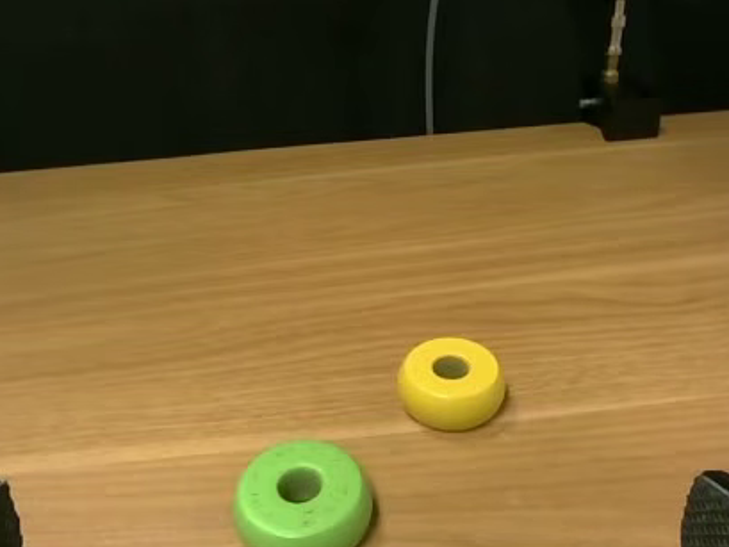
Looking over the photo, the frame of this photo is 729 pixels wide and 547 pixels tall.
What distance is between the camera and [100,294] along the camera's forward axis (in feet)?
1.370

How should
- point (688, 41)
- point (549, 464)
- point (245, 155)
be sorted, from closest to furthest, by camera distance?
point (549, 464) → point (245, 155) → point (688, 41)

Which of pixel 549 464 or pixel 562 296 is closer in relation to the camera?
pixel 549 464

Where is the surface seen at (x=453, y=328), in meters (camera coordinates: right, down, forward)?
(0.047, 0.029, 0.375)

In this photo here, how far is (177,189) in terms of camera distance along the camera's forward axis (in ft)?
1.777

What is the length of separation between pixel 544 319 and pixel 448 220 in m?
0.124

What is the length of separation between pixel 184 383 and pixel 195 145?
1.358 feet

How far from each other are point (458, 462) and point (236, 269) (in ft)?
0.660

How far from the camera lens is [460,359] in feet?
1.061

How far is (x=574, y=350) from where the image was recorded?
0.356 meters

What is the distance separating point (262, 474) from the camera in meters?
0.268

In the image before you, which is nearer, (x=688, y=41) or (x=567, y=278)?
(x=567, y=278)

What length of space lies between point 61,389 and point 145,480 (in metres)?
0.085

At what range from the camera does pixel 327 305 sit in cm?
39.8

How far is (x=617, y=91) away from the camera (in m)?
0.591

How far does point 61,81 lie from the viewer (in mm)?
656

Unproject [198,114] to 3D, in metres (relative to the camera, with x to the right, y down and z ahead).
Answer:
(-0.166, -0.159, 0.689)

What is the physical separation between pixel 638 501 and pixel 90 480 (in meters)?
0.225

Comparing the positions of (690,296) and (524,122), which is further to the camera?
(524,122)

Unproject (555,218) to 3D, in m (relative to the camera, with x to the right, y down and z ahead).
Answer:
(0.128, -0.037, 0.474)

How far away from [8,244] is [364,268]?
254mm

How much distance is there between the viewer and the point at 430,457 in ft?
0.980

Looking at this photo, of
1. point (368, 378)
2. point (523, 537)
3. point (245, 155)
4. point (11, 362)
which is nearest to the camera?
point (523, 537)
